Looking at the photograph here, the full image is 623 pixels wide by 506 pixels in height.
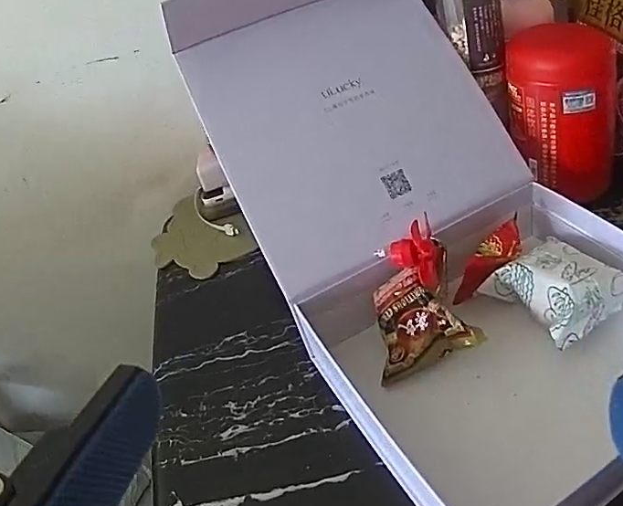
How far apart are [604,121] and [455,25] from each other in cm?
15.7

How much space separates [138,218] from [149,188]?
0.04 metres

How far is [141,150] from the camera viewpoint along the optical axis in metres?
0.63

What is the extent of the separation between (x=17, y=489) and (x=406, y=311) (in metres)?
0.32

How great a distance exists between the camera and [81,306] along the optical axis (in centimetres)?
73.5

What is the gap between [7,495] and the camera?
0.07m

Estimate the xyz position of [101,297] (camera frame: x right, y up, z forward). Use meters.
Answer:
(-0.288, -0.064, 0.732)

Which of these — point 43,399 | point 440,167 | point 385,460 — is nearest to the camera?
point 385,460

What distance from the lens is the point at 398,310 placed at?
0.38 meters

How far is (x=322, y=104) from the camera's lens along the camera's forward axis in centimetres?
43.0

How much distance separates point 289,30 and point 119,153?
28.2 centimetres

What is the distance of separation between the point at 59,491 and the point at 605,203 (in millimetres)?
515

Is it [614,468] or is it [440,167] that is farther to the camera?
[440,167]

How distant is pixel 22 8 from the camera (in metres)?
0.51

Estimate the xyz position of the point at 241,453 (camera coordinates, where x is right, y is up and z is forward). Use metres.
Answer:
(-0.051, -0.140, 0.375)

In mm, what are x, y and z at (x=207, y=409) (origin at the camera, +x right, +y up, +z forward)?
(-81, -119, 413)

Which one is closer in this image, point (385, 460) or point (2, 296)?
point (385, 460)

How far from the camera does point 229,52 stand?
1.427 feet

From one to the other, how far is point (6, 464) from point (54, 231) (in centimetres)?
34.8

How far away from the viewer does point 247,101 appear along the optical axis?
42.6cm

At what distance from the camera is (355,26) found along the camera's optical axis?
45.2 cm

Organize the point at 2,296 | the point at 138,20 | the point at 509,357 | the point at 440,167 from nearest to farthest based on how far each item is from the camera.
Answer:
1. the point at 509,357
2. the point at 440,167
3. the point at 138,20
4. the point at 2,296

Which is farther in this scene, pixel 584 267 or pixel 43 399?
pixel 43 399
